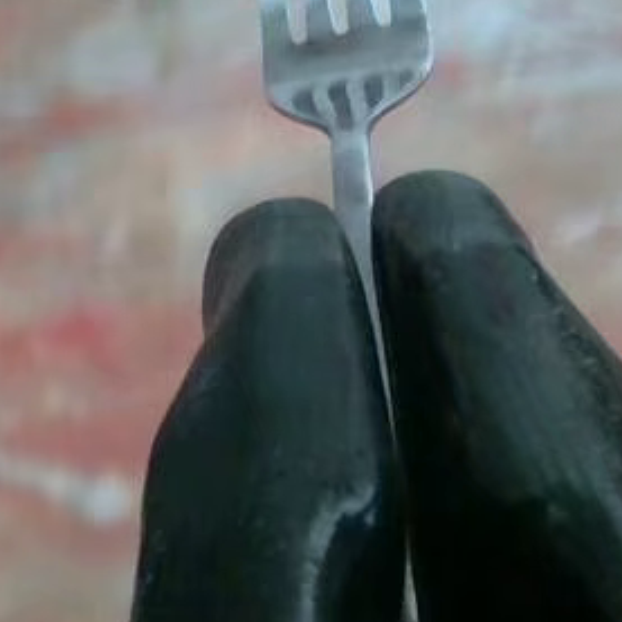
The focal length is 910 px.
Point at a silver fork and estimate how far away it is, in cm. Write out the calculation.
Position in the image: (335, 79)
Edges: (268, 95), (430, 69)
Apparent size = √((430 - 268)² + (95 - 69)²) = 164 px
Real size ≈ 2.2 cm
Depth = focal length × real size / apparent size = 910 × 2.2 / 164 = 12.2 cm
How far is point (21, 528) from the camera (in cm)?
23.3
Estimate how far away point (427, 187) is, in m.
0.095
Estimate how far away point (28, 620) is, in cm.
20.8
